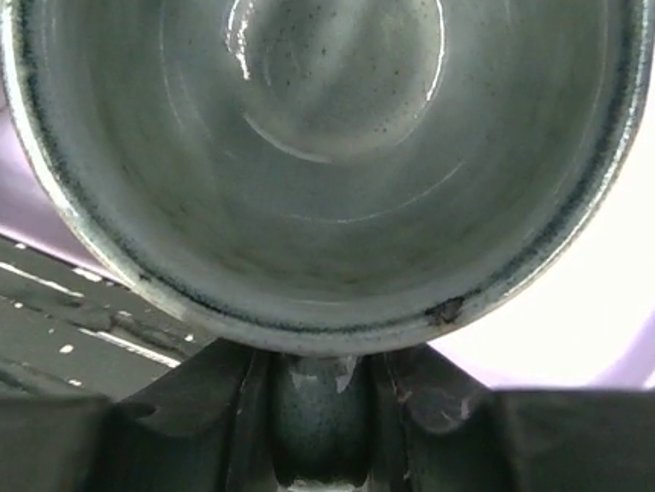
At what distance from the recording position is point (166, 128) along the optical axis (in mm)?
104

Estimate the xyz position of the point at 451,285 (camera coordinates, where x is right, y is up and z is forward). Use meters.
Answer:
(0.017, -0.005, 0.084)

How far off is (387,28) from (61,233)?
111mm

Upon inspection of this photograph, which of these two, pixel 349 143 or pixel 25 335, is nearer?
pixel 349 143

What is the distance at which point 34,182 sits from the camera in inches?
6.58

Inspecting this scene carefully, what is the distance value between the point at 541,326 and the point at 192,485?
0.496 ft

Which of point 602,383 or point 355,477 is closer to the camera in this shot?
point 355,477

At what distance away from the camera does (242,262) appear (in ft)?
0.314

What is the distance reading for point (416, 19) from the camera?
11.6 centimetres

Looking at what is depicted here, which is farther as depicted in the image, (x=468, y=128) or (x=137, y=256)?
(x=468, y=128)

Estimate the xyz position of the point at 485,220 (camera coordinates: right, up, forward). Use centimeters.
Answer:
(2.5, 0.4, 9.3)

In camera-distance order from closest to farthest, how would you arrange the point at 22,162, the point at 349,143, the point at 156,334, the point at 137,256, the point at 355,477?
the point at 137,256 < the point at 355,477 < the point at 349,143 < the point at 22,162 < the point at 156,334

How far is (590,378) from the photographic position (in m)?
0.190

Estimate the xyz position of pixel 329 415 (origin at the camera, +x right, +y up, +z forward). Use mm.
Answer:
(0, -27, 98)

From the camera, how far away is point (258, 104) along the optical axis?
12.0 cm

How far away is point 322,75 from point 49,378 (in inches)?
5.31

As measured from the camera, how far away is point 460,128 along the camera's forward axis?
0.364ft

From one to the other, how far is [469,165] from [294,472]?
6.1cm

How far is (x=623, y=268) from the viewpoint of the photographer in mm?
177

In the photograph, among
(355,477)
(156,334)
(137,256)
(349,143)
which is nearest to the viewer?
(137,256)

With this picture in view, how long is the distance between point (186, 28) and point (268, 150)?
0.091 ft

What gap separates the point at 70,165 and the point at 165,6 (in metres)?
0.040

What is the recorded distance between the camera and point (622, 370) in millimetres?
187
